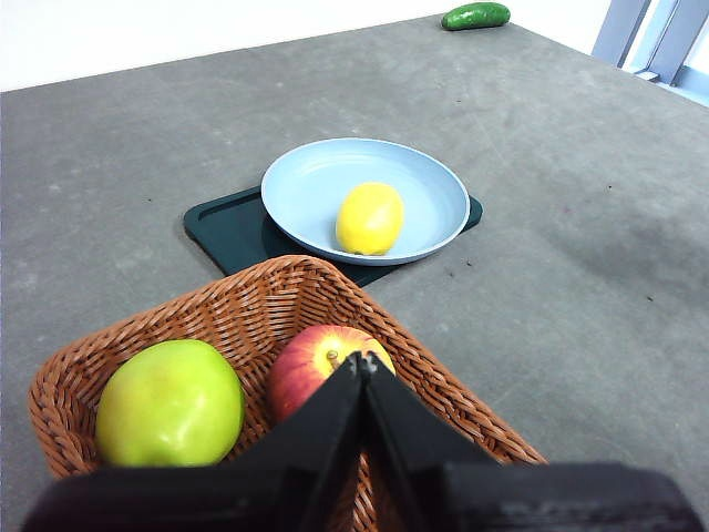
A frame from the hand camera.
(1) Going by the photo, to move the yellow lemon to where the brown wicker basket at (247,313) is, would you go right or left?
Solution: Left
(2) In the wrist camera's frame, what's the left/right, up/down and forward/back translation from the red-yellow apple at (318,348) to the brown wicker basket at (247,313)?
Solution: Left: 0.055 metres, then up: 0.014 metres, then forward: 0.064 metres
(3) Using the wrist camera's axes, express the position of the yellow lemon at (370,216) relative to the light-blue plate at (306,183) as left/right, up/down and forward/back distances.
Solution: Right: 0.066 metres, then down: 0.046 metres, then back: 0.109 metres
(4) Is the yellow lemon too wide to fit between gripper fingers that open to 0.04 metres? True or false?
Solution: True
